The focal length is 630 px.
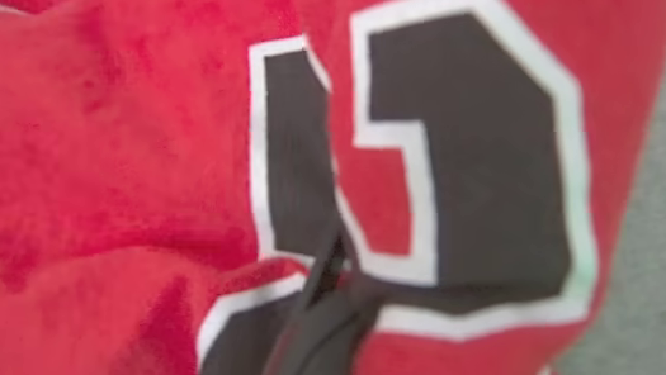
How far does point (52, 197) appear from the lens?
0.489 ft

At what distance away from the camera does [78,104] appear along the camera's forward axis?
14.8cm

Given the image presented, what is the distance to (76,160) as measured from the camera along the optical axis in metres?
0.148

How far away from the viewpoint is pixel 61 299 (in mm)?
145

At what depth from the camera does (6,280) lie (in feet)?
0.490

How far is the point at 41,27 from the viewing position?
14.8cm

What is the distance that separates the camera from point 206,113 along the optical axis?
144 mm

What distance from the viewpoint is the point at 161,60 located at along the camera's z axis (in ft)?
0.477
